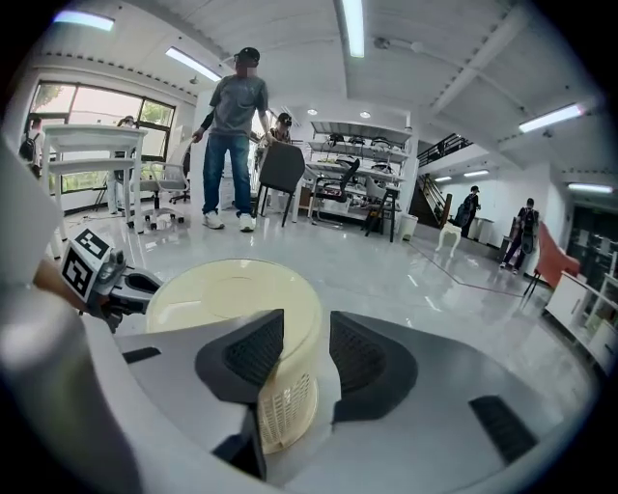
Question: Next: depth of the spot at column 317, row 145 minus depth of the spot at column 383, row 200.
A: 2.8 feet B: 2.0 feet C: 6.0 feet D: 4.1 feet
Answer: A

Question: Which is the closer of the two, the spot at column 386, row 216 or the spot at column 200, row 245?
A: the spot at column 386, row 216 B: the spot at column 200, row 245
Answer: B

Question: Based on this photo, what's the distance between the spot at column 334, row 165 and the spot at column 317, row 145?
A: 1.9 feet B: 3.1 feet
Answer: A

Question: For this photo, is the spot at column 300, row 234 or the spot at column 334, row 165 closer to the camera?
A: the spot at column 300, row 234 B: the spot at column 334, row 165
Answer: A

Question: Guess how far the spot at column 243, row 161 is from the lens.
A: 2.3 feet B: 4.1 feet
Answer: B

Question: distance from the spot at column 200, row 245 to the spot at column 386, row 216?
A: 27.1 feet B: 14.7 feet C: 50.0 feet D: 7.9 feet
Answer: D

